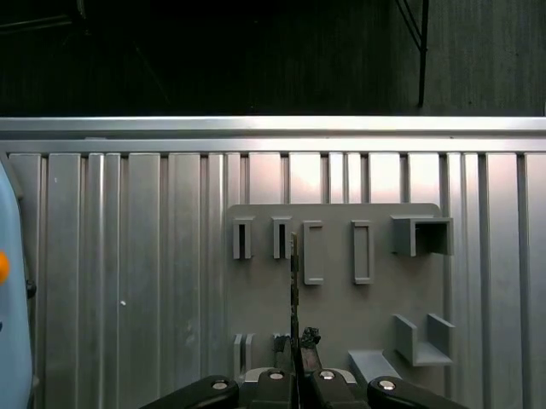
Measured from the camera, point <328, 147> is 33.5 cm away.
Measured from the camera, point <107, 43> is 115.3 cm away.
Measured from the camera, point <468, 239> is 33.3 cm away.
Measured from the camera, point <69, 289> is 32.7 cm away.
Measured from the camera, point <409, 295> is 32.5 cm away.
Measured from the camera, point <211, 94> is 115.1 cm away.
